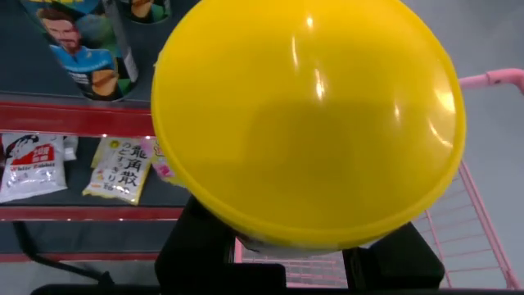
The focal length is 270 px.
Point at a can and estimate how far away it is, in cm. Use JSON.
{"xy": [79, 24], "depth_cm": 22.3}
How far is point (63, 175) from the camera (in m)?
0.671
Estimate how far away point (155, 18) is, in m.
0.389
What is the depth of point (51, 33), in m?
0.228
